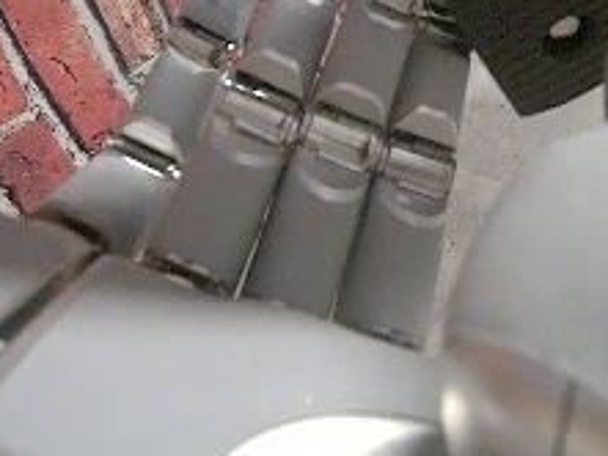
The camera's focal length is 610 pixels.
**Which lies at the greater depth: point (529,300) or point (353,289)?**
Seen from the camera, of point (529,300) and point (353,289) the further one is point (353,289).

**depth from camera for point (301,270)
Roughly is fine.**
The distance between the lens and point (301,270) is 11 centimetres.

**Would point (524,254) be more than 2.5 centimetres from the camera in this shot?**
yes

**Assess if point (64,122) is at a larger distance from the camera than point (342,210).**
yes

